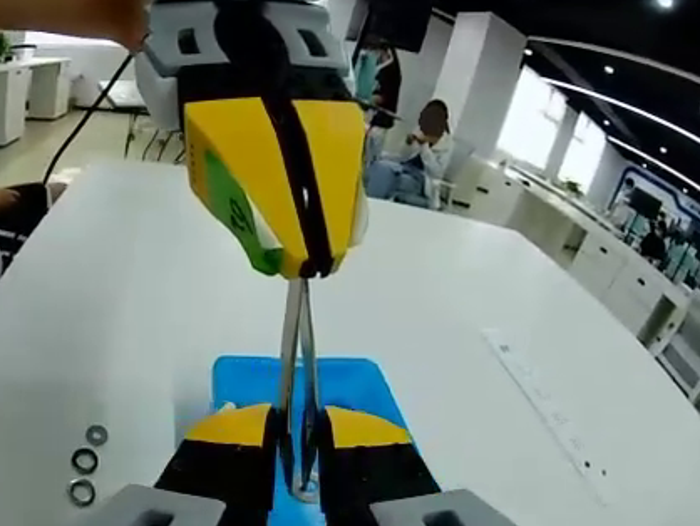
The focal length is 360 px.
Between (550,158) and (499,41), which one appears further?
(550,158)

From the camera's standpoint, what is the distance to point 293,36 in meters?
0.115

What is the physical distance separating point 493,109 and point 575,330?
13.150 feet

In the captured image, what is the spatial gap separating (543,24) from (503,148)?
198.4cm

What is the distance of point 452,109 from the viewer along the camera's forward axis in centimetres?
378.9

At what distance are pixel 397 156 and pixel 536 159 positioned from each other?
3911 millimetres

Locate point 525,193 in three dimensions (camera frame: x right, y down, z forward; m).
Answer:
(1.496, -0.562, 2.694)

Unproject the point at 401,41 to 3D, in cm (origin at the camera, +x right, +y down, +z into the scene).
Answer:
(29.3, -110.5, 151.9)

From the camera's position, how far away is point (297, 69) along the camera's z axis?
10.6 centimetres

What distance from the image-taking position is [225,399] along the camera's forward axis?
8.45 inches

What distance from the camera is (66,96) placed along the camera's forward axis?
8.841 ft

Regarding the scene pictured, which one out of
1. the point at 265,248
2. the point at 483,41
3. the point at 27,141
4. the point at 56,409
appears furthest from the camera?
the point at 483,41

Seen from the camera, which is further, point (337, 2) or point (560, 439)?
point (337, 2)

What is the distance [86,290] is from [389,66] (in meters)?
2.101

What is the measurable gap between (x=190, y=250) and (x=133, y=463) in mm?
273

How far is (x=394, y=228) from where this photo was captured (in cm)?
68.6

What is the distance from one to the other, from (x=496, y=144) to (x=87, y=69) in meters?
5.181

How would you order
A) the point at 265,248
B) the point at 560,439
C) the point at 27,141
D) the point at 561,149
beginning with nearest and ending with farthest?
the point at 265,248 < the point at 560,439 < the point at 27,141 < the point at 561,149

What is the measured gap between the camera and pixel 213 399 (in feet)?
0.665

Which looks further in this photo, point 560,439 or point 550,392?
point 550,392

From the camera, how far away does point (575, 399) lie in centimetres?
38.7

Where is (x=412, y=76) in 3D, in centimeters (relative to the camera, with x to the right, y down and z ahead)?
(89.0, -241.7, 413.1)

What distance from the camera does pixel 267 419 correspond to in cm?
9.6
